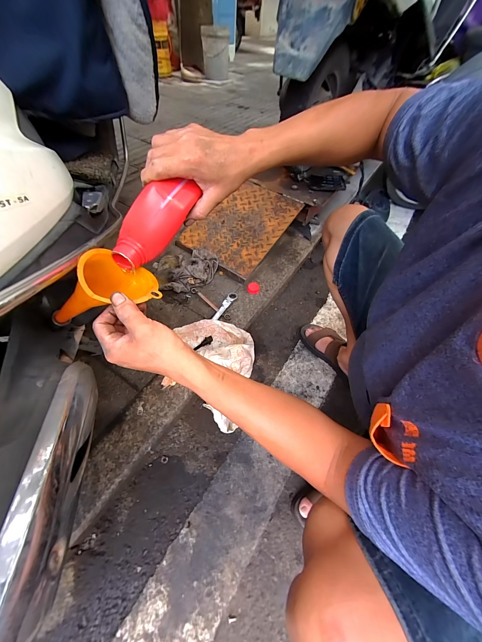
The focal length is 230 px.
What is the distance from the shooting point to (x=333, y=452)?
28.5 cm

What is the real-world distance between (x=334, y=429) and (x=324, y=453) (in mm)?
36

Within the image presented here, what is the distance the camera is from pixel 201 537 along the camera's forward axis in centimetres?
50.9

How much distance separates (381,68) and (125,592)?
1.813 meters

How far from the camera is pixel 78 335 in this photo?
20.45 inches

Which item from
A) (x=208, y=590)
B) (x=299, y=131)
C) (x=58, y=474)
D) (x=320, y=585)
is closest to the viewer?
(x=320, y=585)

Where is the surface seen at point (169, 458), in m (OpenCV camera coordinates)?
(-0.182, 0.351, 0.596)

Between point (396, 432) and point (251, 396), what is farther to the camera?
point (251, 396)

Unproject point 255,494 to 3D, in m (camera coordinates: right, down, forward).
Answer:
(0.035, 0.414, 0.556)

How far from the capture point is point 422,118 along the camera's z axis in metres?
0.271

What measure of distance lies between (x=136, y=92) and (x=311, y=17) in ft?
1.740

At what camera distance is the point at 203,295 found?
843 mm

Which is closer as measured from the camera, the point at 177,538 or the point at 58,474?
the point at 58,474

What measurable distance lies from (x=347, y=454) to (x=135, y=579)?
534 mm

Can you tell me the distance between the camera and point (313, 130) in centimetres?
32.0

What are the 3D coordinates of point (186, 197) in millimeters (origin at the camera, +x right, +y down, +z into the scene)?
(-74, -167, 313)

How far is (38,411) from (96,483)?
315 millimetres

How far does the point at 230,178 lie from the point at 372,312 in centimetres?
27.7

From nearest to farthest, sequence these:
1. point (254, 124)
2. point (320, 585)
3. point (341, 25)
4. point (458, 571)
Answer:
point (458, 571) → point (320, 585) → point (341, 25) → point (254, 124)

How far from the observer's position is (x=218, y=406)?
0.953ft

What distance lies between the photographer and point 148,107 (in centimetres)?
65.4

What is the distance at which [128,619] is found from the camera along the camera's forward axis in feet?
1.452
